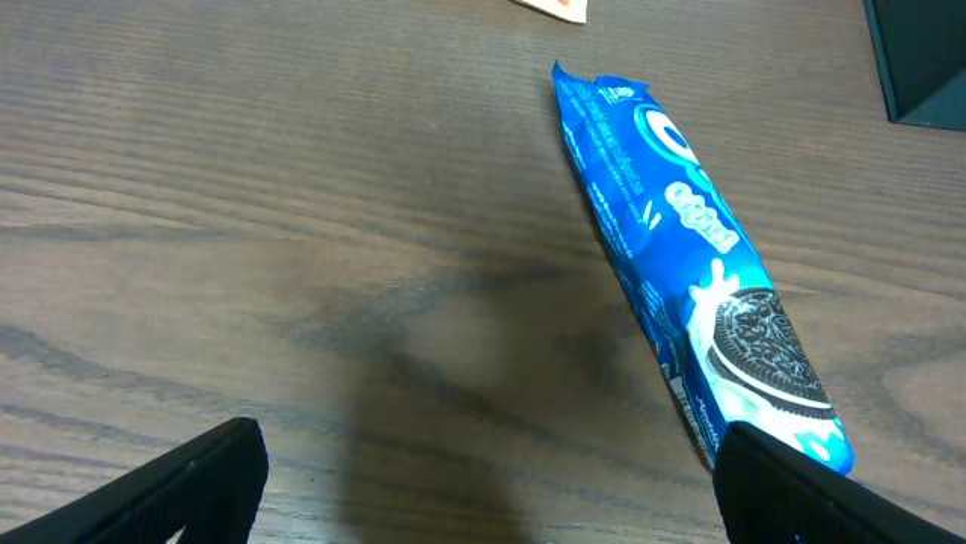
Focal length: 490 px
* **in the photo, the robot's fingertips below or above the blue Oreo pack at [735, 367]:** below
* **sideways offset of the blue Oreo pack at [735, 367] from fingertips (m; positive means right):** 0.08
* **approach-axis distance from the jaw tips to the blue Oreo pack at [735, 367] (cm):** 6
